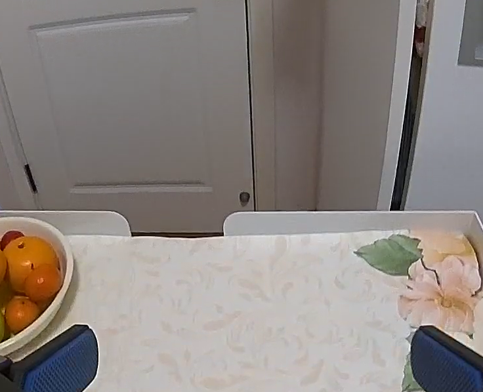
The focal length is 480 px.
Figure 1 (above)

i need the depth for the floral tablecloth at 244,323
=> 1.4 ft
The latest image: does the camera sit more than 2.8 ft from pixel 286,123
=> yes
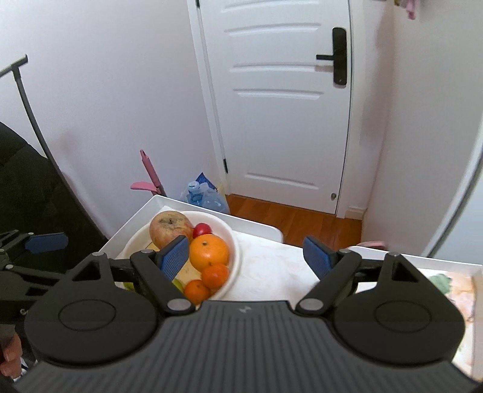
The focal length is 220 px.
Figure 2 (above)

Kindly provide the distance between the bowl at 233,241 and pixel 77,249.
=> 1.9 ft
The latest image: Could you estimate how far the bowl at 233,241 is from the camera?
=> 1.1 ft
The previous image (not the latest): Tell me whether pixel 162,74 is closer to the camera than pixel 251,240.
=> no
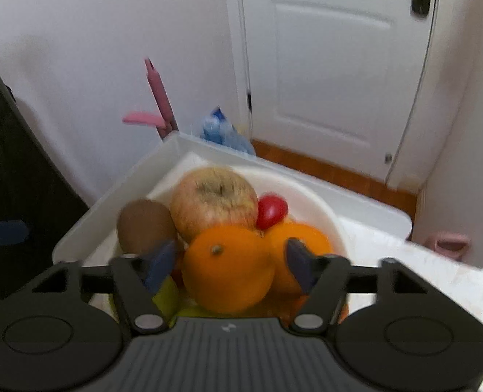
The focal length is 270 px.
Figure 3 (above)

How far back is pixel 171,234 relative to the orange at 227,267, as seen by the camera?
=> 0.2 ft
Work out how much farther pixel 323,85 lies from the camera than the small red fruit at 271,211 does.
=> 2.7 ft
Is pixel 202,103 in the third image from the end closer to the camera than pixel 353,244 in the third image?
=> no
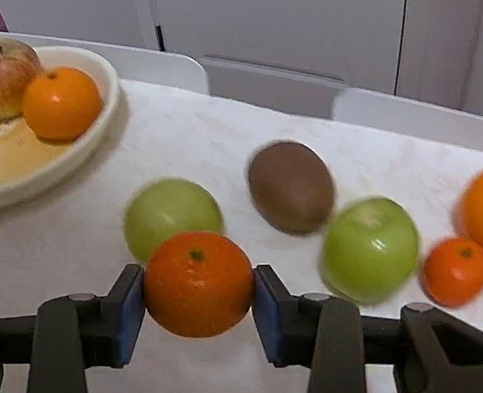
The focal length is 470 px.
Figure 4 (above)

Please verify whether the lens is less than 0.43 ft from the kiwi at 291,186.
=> no
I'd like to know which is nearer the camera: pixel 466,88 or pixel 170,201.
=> pixel 170,201
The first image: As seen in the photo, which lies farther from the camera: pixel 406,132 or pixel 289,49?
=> pixel 289,49
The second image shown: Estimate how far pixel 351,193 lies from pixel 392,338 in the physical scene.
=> 4.4 ft
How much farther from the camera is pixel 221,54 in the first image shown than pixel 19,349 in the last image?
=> 4.0 ft
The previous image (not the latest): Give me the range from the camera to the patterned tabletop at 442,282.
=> 0.7 ft
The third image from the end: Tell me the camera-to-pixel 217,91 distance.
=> 4.0 ft
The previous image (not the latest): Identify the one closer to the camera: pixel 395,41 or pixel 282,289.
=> pixel 282,289
